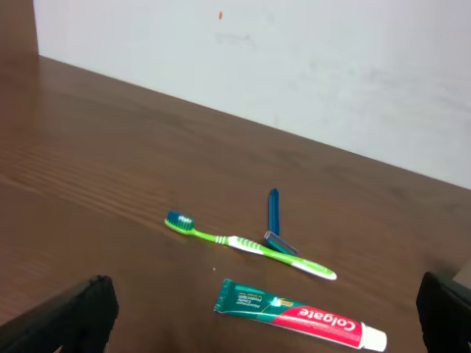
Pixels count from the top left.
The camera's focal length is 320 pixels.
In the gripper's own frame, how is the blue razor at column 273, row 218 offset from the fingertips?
right 1.7 cm, down 13.9 cm, forward 25.1 cm
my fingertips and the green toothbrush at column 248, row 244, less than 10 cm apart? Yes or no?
no
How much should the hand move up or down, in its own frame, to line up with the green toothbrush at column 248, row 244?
down 13.5 cm
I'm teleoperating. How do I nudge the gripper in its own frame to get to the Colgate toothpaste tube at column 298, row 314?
right 3.4 cm, down 14.6 cm, forward 11.7 cm
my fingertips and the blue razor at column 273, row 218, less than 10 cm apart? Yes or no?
no
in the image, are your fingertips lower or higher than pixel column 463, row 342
higher
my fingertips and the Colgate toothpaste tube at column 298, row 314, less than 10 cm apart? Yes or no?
no
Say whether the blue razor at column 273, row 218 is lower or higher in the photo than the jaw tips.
higher
